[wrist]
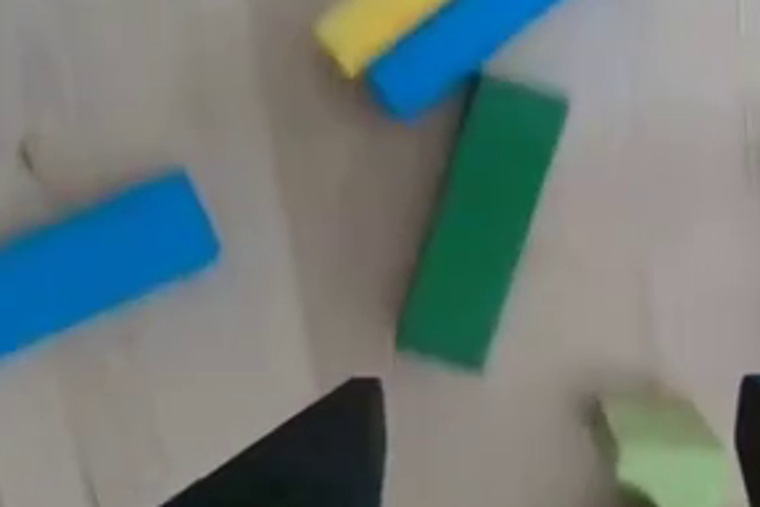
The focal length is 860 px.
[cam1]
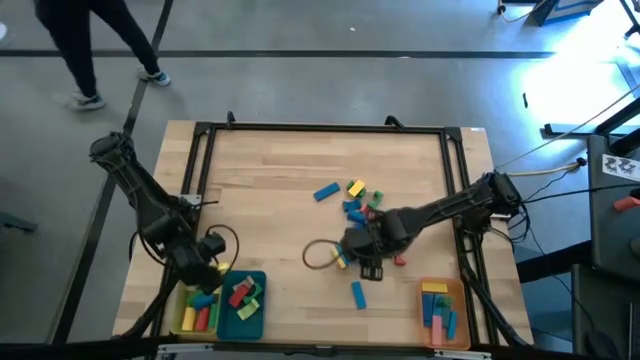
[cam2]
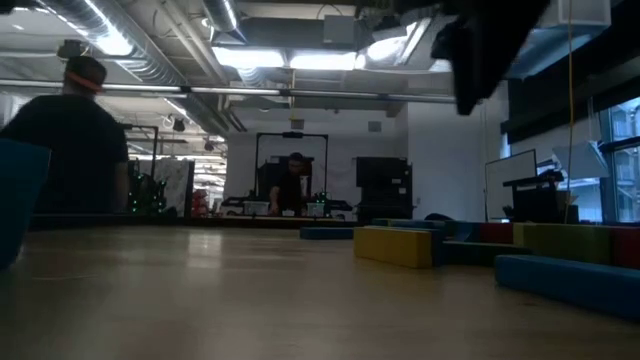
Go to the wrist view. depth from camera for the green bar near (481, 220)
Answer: 0.213 m.
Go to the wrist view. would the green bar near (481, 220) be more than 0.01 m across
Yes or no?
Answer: Yes
